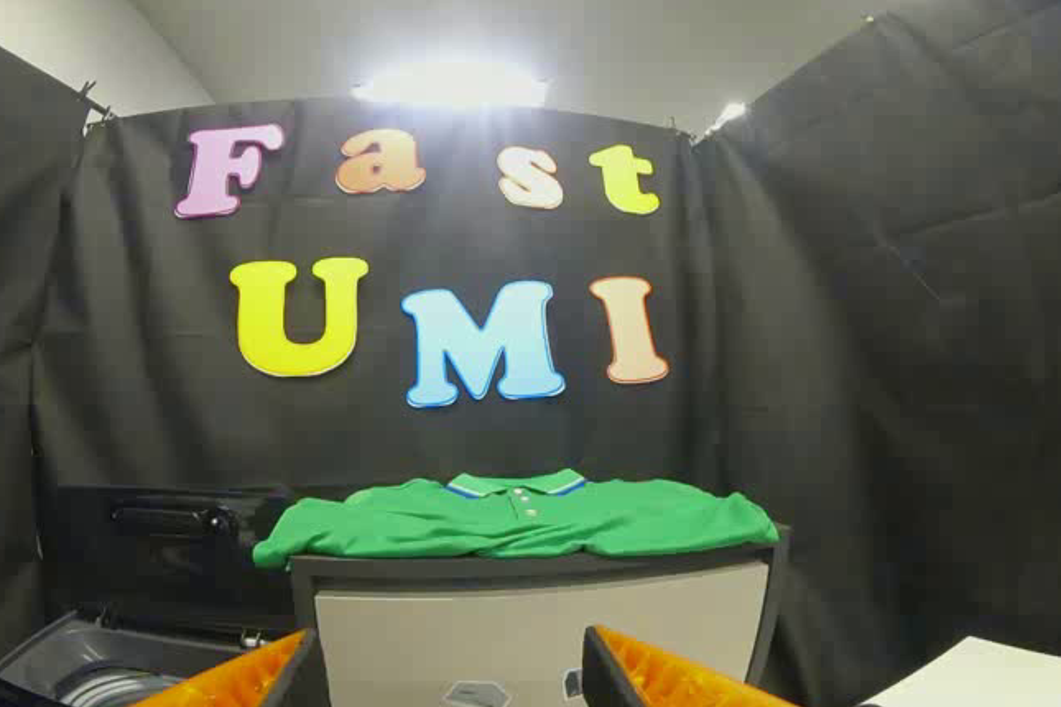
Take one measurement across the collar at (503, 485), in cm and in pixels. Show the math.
True span ~ 15.7 cm
Edges: (446, 488), (584, 481)
Span in the image = sqrt((584 - 446)**2 + (488 - 481)**2) = 138 px
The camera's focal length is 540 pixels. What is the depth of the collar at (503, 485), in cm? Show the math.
Depth = focal length * true span / span in the image = 540 * 15.7 / 138 = 61.4 cm
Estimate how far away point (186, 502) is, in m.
0.61
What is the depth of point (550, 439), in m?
1.22
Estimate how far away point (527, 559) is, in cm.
36.5
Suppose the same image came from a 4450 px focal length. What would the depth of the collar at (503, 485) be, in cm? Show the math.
Depth = focal length * true span / span in the image = 4450 * 15.7 / 138 = 506.3 cm
